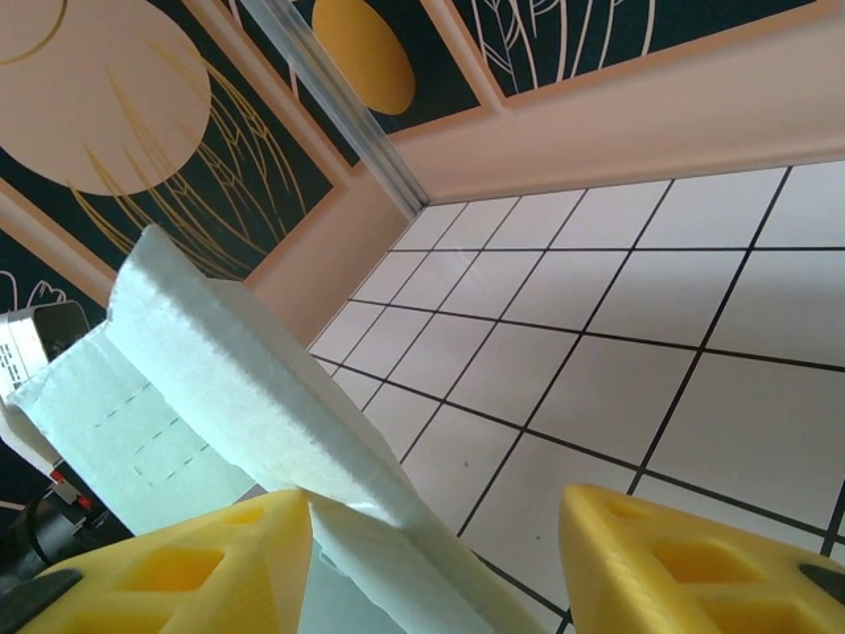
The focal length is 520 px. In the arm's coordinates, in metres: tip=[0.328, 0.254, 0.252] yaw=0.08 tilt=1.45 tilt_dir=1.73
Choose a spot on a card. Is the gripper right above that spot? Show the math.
Card: pixel (198, 370)
Going straight down, the gripper lands at: (433, 515)
Gap right in the picture ≈ -0.021 m
Gap up in the picture ≈ 0.012 m
Picture right, in the arm's axes = (cos(yaw), sin(yaw)) = (cos(0.08), sin(0.08)) = (0.997, 0.080)
Picture up, in the arm's axes = (-sin(yaw), cos(yaw)) = (-0.080, 0.997)
Move = gap right × picture right + gap up × picture up = -0.021 × (0.997, 0.080) + 0.012 × (-0.080, 0.997) = (-0.022, 0.010) m
New position = tip + move = (0.328, 0.254) + (-0.022, 0.010) = (0.306, 0.264) m
Length of the move = √((-0.022)² + 0.010²) = 0.024 m
Lined up (within 0.02 m)? 0.024 ≥ 0.02, so no
